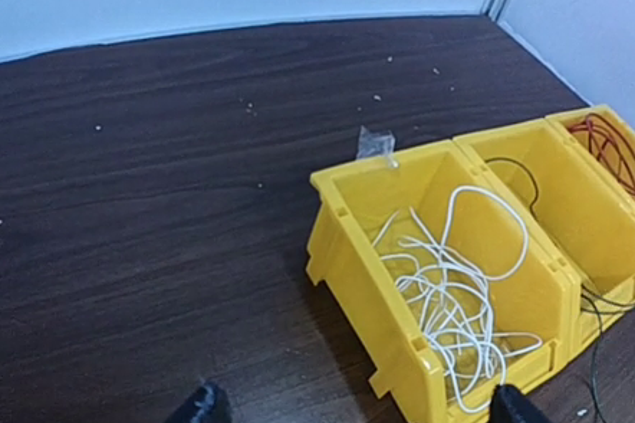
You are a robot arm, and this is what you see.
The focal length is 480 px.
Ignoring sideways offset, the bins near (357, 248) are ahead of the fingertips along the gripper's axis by 15.7cm.
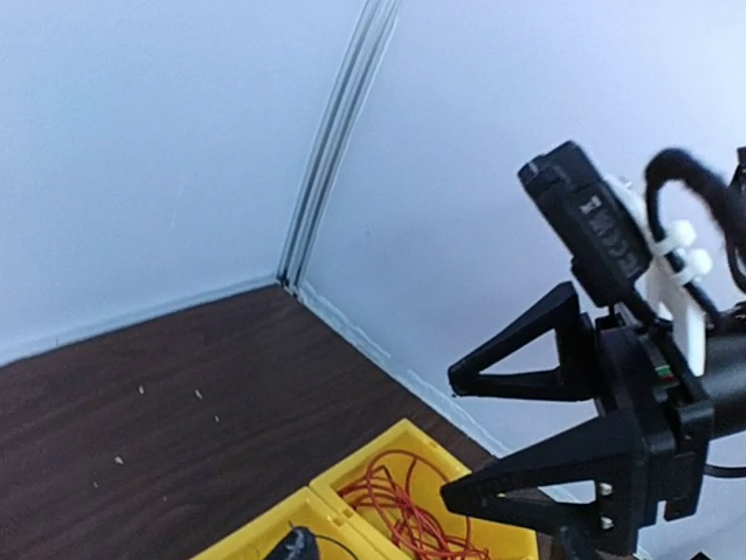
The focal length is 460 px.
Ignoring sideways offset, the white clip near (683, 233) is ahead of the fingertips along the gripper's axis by 7.2cm.
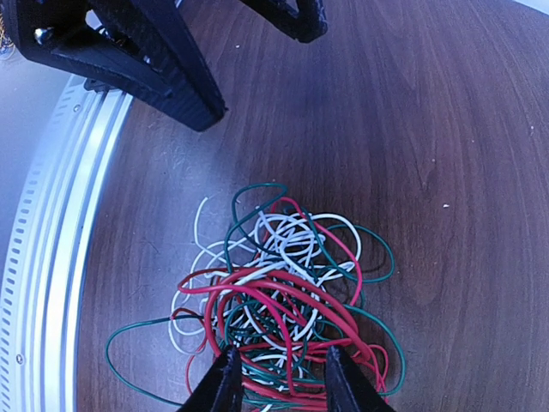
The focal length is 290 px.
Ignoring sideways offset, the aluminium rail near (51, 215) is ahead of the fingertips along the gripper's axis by 13.9cm.
